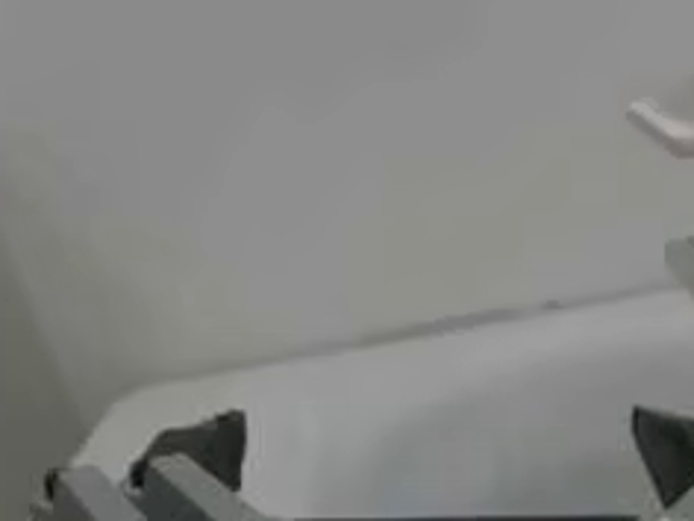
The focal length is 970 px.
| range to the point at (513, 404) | 59 centimeters |
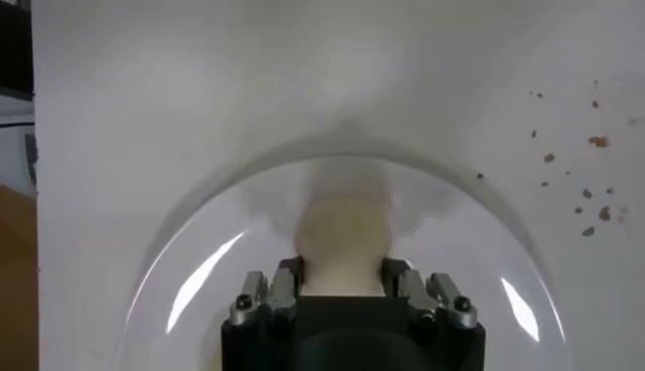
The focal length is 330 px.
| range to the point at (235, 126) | 26 centimeters |
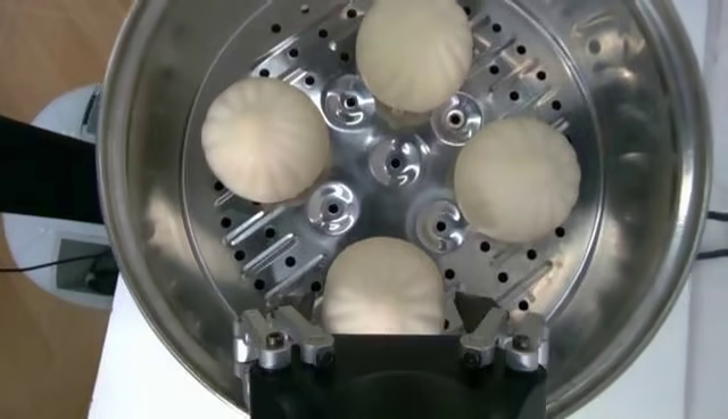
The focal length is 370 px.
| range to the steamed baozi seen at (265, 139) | 21 centimeters |
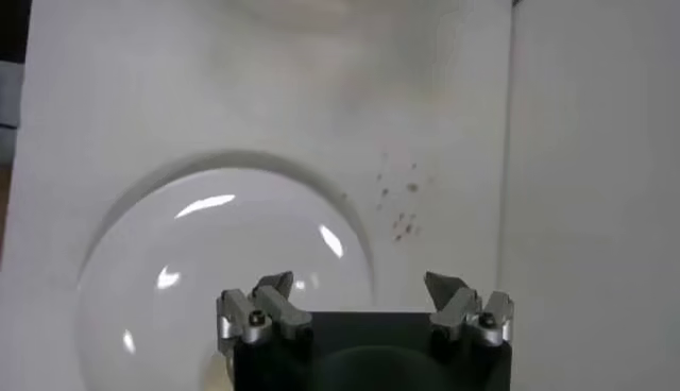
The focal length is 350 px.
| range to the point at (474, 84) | 51 centimeters |
